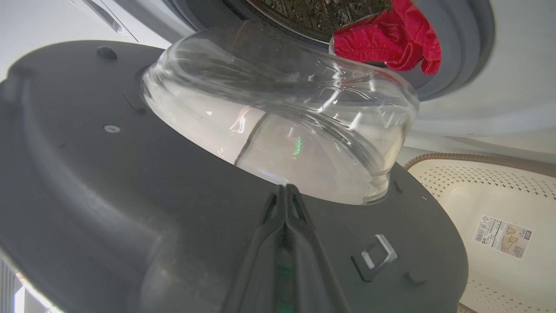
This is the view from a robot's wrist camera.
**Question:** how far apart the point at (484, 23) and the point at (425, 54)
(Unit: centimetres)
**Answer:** 14.1 cm.

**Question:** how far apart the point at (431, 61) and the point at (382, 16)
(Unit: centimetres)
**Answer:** 10.7 cm.

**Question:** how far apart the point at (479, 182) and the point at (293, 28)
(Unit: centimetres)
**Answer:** 45.6 cm.

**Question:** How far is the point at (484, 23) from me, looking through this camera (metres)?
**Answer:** 0.106 m.

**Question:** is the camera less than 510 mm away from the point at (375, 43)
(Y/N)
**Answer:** Y.

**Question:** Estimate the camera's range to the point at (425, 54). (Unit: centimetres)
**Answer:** 22.9 cm.

